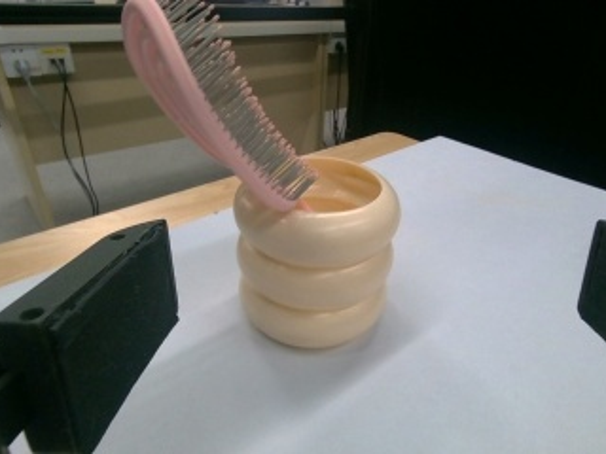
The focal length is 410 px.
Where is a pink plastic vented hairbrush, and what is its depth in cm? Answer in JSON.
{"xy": [180, 57], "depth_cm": 15.2}
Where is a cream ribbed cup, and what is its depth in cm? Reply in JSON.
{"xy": [315, 254], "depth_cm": 22.3}
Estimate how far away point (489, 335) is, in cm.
28.8
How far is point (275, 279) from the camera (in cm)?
24.0
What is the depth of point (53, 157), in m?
1.331
